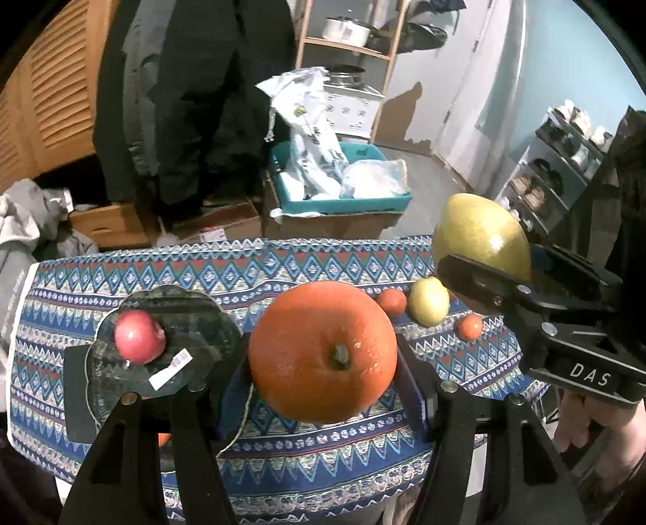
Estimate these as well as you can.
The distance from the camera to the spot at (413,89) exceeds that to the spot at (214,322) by 0.957 metres.
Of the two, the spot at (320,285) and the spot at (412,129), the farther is the spot at (412,129).
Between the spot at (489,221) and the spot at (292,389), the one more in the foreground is the spot at (292,389).
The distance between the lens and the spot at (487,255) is 0.105 metres.
